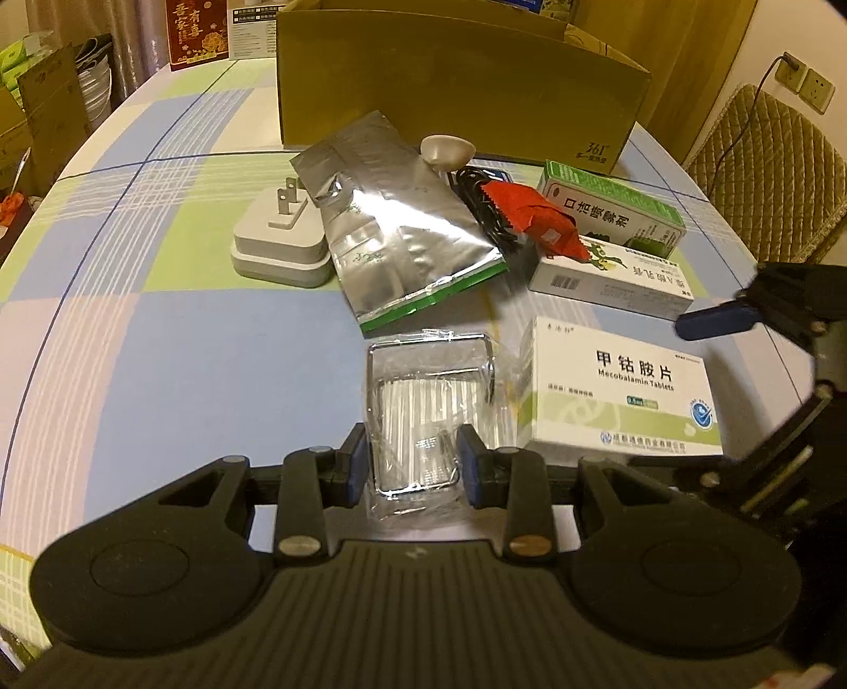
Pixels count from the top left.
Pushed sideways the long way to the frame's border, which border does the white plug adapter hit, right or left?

right

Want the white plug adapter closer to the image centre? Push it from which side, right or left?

left

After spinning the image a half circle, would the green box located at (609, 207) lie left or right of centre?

left

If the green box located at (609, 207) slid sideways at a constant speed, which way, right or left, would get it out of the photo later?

left

